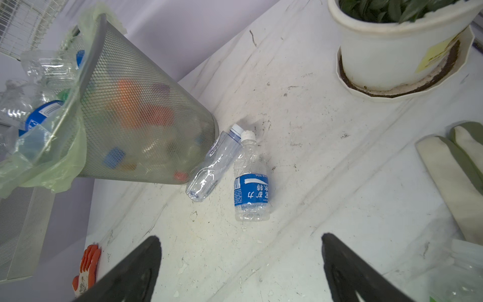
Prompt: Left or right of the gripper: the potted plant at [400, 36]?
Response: Right, judging by the image.

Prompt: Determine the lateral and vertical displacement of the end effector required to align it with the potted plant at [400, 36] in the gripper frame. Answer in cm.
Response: The sideways and vertical offset from the gripper's axis to the potted plant at [400, 36] is 17.0 centimetres right and 10.4 centimetres up.

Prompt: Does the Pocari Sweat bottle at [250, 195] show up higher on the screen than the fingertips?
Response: Yes.

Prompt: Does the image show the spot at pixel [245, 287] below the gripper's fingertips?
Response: Yes.

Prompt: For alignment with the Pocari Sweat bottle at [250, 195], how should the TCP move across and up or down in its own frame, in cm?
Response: It's 2.3 centimetres right and 11.0 centimetres down in the gripper's frame.

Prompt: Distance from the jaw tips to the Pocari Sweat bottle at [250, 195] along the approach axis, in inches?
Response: 6.2 inches ahead.

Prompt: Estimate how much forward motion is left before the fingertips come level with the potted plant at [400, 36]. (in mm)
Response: Estimated 142 millimetres.

